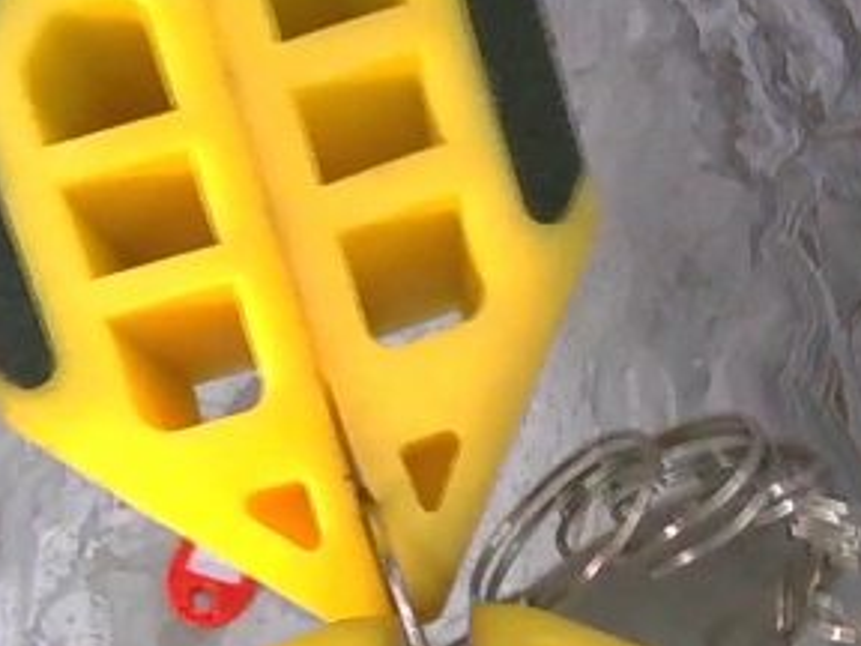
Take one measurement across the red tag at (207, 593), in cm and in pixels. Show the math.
Actual size ≈ 2.2 cm
Edges: (167, 569), (241, 614)
Apparent size = √((241 - 167)² + (614 - 569)²) = 87 px
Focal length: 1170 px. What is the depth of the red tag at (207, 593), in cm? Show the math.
Distance = focal length · actual size / apparent size = 1170 · 2.2 / 87 = 29.6 cm
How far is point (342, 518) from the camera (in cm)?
9.4
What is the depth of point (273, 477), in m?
0.093
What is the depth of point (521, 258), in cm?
9.5
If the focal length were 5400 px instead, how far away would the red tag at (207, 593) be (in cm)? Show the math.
Distance = focal length · actual size / apparent size = 5400 · 2.2 / 87 = 136.6 cm
